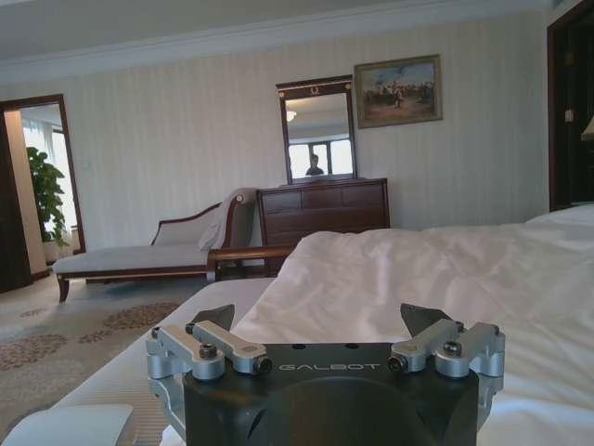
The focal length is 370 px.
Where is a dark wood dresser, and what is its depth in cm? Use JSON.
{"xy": [295, 211], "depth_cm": 330.2}
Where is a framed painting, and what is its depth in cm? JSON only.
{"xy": [399, 92], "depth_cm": 353.0}
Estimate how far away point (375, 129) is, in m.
3.60
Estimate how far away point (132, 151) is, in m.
3.89
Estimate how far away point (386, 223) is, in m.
3.22
